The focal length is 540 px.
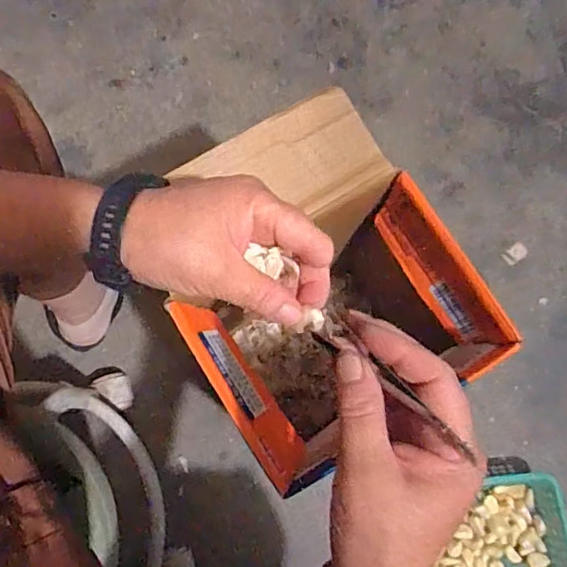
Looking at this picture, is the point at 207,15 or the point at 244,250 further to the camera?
the point at 207,15

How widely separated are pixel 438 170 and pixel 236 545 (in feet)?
1.917

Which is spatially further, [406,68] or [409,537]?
[406,68]

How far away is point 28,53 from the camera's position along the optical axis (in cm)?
84.0

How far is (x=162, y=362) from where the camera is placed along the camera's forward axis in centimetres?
73.7

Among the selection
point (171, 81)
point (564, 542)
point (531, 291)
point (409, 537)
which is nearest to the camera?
point (409, 537)

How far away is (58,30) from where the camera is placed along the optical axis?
85.5 centimetres

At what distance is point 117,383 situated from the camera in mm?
696

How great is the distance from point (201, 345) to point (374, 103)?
0.558 metres

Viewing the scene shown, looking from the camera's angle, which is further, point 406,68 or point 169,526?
point 406,68

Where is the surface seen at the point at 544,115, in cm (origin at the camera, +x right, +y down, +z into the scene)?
(39.2, -25.2, 81.0)

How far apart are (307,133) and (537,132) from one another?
54.8 centimetres

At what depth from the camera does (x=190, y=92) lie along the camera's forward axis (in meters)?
0.835

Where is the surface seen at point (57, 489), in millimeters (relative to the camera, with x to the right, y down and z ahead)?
(-146, 134, 349)

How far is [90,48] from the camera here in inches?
33.22

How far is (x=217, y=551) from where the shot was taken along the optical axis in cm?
65.7

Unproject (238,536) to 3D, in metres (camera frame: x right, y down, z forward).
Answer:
(-0.055, 0.313, 0.668)

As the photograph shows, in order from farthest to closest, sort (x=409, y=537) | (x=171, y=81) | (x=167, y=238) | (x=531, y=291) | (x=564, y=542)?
(x=171, y=81), (x=531, y=291), (x=564, y=542), (x=167, y=238), (x=409, y=537)

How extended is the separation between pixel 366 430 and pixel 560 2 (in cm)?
87.9

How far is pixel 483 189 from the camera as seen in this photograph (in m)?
0.793

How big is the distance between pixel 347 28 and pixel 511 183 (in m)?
0.351

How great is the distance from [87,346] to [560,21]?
0.857 metres

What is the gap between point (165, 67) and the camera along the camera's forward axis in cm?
83.9
